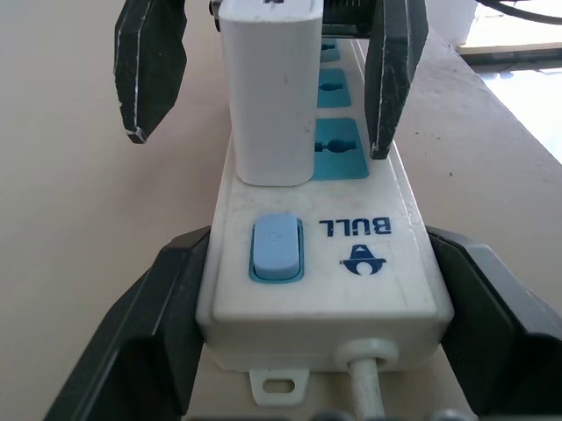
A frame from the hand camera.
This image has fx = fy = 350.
**Question:** please estimate depth for the switch at (277, 249)
In cm, please. No need to be exact. Digits only.
**Answer:** 9

**Question:** Estimate the distance between the camera and pixel (377, 255). In cm, please. No need to be exact. Digits only.
**Answer:** 9

**Question:** Say which is nearer to the lens: pixel (500, 103) or pixel (310, 47).
**Answer:** pixel (310, 47)

**Question:** Please determine how far apart pixel (460, 185) and the switch at (277, 249) are. In cm, please. No need to be exact. Digits only.
**Answer:** 10

**Question:** Of pixel (487, 253) and pixel (460, 185), which sits deeper in the scene?
**Answer:** pixel (460, 185)

**Question:** distance from camera to pixel (185, 307), in cm? No need to be exact. Digits only.
**Answer:** 7

**Question:** How far is pixel (184, 404) from me, looking through this camera, in cm? No need to be exact. Digits only.
**Answer:** 7

